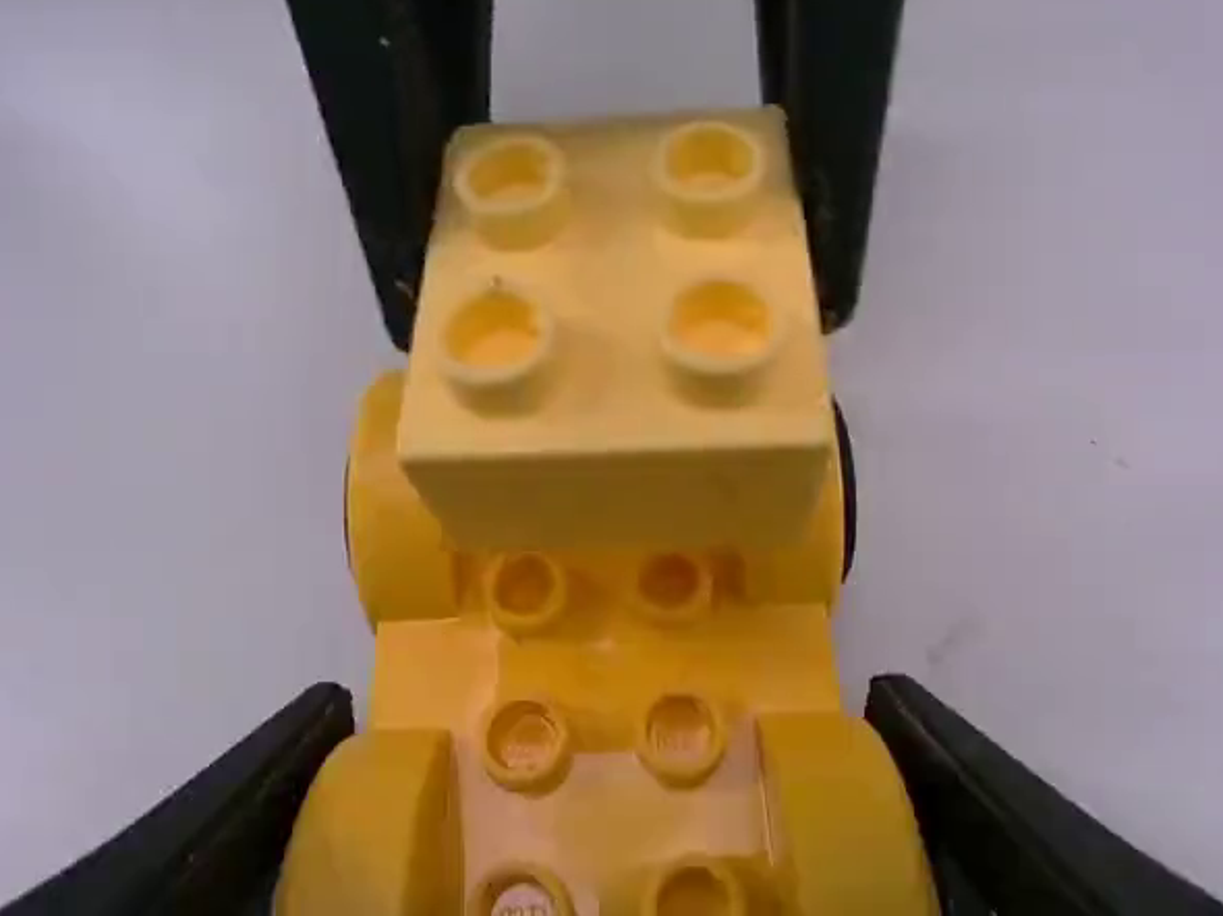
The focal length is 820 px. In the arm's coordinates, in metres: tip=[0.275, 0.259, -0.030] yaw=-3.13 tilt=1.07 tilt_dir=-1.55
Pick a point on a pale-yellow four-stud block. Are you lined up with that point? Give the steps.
Pale-yellow four-stud block: at (612, 492)
Where the gripper would land, going straight down: (615, 726)
Gap right in the image ~ 0.001 m
Gap up in the image ~ 0.007 m
Image right, in the arm's axes = (cos(yaw), sin(yaw)) = (cos(-3.13), sin(-3.13)) = (-1.000, -0.012)
Image up, in the arm's axes = (-sin(yaw), cos(yaw)) = (0.012, -1.000)
Move = gap right * image right + gap up * image up = 0.001 * (-1.000, -0.012) + 0.007 * (0.012, -1.000) = (-0.001, -0.007) m
New position = tip + move = (0.275, 0.259) + (-0.001, -0.007) = (0.274, 0.252) m
Distance to move = sqrt((-0.001)**2 + (-0.007)**2) = 0.007 m
Lined up (within 0.02 m)? 0.007 < 0.02, so yes
